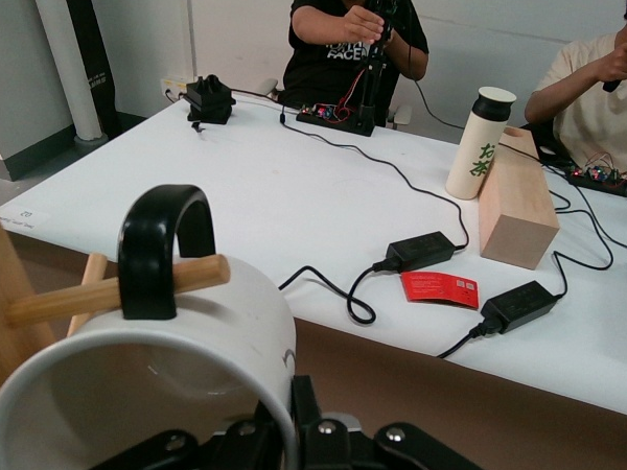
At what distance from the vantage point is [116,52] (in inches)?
86.01

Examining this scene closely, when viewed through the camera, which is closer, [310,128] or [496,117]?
[496,117]

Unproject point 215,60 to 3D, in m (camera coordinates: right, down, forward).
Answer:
(-0.494, -0.886, 2.071)

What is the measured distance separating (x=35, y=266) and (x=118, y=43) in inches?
78.66

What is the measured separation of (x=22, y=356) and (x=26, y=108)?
219.4cm

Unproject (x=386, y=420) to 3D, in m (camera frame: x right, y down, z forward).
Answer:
(0.081, 0.206, 0.440)

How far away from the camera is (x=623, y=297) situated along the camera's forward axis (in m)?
0.66

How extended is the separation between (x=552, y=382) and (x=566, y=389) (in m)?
0.02

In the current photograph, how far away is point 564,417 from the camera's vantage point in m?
0.47

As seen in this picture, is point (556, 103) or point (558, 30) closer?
point (556, 103)

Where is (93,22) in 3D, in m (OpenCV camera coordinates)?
(-1.097, -1.060, 2.043)

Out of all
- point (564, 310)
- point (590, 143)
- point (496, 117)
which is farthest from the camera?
point (590, 143)

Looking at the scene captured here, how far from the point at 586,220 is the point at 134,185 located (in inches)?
35.68

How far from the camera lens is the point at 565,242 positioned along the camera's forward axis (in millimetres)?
760

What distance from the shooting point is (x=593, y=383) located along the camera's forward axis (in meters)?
0.52

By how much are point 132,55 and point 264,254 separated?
79.41 inches

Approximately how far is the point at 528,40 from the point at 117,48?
200.8 centimetres

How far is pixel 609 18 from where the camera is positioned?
1607 mm

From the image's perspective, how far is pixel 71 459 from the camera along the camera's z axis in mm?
147

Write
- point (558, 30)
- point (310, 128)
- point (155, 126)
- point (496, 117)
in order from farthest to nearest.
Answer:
point (558, 30) > point (310, 128) > point (155, 126) > point (496, 117)

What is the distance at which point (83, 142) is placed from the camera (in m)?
2.12

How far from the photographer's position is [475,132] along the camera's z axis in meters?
0.76

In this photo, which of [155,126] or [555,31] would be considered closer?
[155,126]
